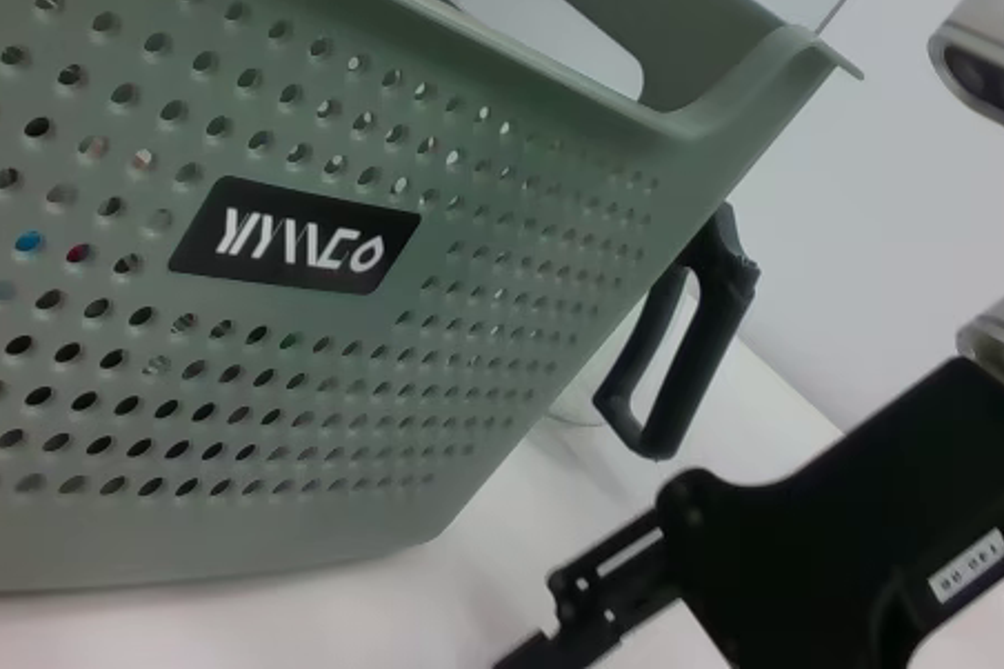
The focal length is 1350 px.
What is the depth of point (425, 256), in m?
0.294
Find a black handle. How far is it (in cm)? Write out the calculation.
Pixel: (714, 256)
Opposite edges: (625, 441), (736, 236)
Apparent size = sqrt((736 - 625)^2 + (441 - 236)^2) = 233 px
Real size ≈ 9.6 cm
Depth = focal length * real size / apparent size = 1350 * 9.6 / 233 = 55.6 cm
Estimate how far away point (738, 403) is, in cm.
80.9
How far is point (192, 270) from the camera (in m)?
0.249
